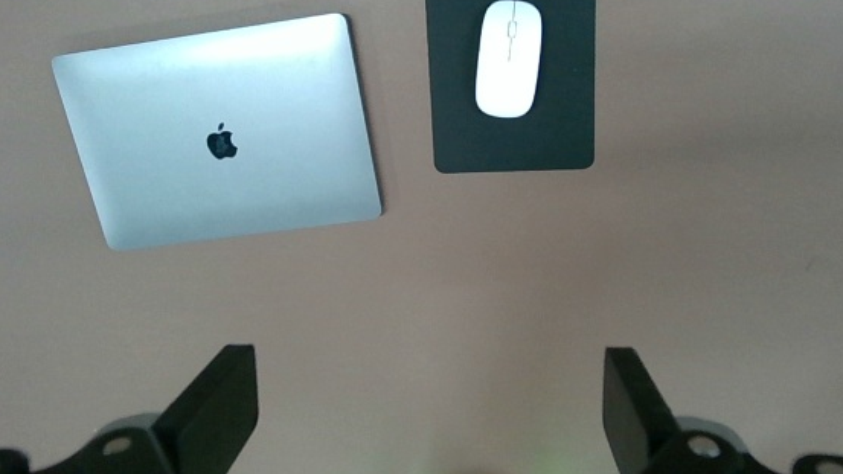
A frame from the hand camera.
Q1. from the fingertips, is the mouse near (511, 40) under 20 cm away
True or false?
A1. false

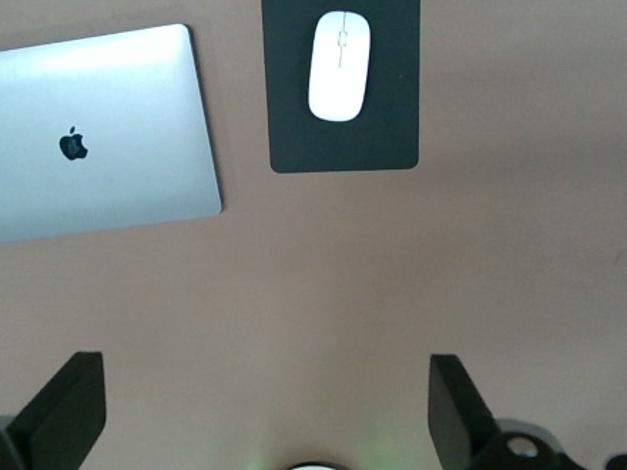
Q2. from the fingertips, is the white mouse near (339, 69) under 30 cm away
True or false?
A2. false

